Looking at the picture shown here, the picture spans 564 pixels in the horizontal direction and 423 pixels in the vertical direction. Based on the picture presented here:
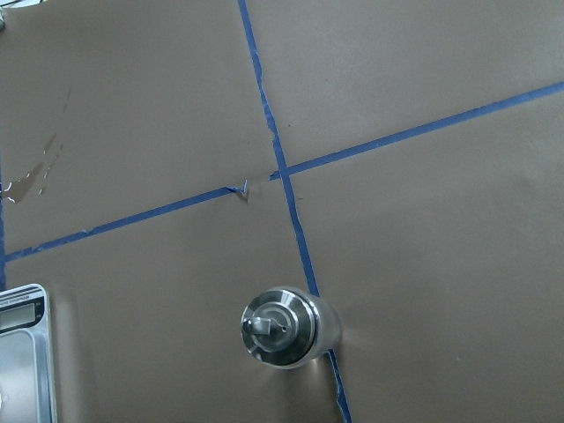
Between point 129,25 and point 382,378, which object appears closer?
point 382,378

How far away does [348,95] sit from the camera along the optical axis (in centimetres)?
49.7

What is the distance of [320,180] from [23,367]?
0.404 metres

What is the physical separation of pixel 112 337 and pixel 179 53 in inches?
14.99

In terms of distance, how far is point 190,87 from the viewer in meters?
0.546

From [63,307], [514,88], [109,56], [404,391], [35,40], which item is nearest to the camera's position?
[404,391]

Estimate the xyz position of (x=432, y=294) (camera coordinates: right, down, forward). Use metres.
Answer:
(0.154, 0.088, 0.422)

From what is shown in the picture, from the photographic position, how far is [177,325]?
46.8 centimetres

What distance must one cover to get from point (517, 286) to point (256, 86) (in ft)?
1.236

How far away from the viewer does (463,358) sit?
1.316 ft

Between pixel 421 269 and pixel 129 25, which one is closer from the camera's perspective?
pixel 421 269

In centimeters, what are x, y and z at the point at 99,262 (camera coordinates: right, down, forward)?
(-23.0, 6.5, 50.9)

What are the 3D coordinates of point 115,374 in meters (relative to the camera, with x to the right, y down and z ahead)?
(-0.192, 0.190, 0.468)

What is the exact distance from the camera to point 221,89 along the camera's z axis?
0.536m

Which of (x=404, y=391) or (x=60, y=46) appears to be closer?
(x=404, y=391)

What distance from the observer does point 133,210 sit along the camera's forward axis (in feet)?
1.697

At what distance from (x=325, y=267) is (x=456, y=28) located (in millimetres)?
327

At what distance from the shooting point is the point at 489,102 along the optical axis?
0.459 m

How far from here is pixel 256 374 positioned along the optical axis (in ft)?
1.433

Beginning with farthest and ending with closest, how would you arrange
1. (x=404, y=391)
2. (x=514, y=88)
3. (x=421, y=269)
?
(x=514, y=88), (x=421, y=269), (x=404, y=391)

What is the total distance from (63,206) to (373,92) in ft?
1.393

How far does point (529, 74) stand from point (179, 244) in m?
0.449

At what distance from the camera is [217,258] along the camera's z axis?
47.9 cm
